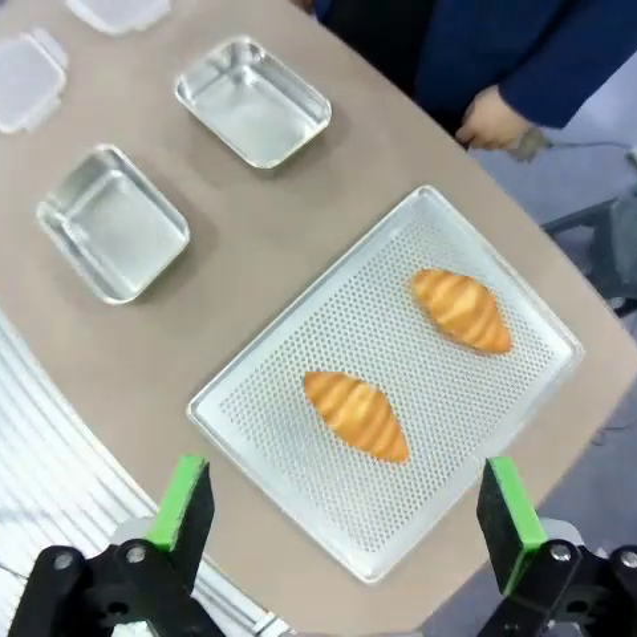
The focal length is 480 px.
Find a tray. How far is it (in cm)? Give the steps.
Position in the image: (479, 410)
Edge pixels: (274, 501), (509, 266)
Size in pixels = √((509 − 274)² + (501 − 266)²) = 332 px
True size ≈ 41.0 cm
Depth = focal length × true size / size in pixels = 480 × 41.0 / 332 = 59.3 cm
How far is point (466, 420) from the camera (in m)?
0.57
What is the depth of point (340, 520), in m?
0.54
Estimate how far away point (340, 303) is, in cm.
56.6
